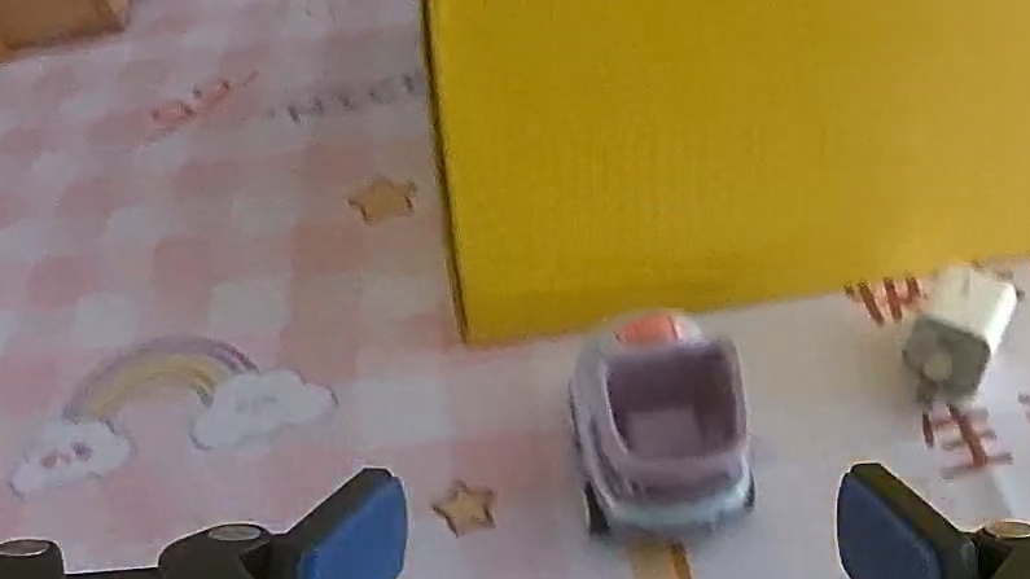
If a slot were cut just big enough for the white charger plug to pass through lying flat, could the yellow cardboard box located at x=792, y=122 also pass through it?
No
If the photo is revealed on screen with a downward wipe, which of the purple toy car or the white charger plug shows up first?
The white charger plug
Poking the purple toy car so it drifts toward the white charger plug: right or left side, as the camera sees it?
Left
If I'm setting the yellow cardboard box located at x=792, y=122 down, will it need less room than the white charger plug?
No
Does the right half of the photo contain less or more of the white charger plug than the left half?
More
